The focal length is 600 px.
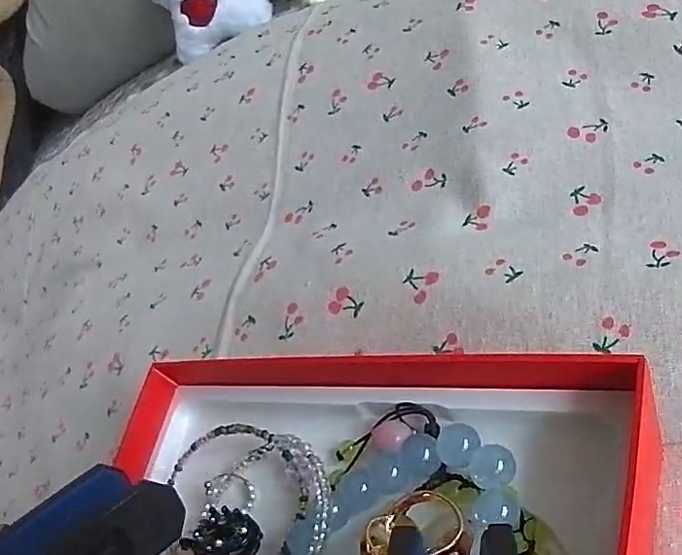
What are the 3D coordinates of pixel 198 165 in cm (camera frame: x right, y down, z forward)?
(-9.7, -7.8, 39.7)

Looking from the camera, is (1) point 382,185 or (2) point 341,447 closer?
(2) point 341,447

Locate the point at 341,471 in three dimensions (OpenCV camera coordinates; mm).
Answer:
(-1, 56, 168)

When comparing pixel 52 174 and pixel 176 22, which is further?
pixel 176 22

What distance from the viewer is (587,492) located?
125 mm

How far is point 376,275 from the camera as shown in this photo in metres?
0.250

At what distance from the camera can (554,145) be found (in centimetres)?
25.3

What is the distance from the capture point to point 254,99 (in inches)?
15.34

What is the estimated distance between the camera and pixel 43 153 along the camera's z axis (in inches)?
33.13

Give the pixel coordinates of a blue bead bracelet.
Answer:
(449, 455)

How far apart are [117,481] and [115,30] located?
65.1 cm

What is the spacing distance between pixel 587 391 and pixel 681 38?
0.695 feet

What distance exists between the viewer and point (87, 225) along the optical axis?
1.484 feet

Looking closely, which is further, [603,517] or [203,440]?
[203,440]

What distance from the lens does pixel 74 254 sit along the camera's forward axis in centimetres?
44.8

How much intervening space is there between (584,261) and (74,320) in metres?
0.337

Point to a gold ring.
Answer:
(425, 519)

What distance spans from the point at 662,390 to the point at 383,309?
0.368 ft

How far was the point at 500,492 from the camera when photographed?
132 millimetres
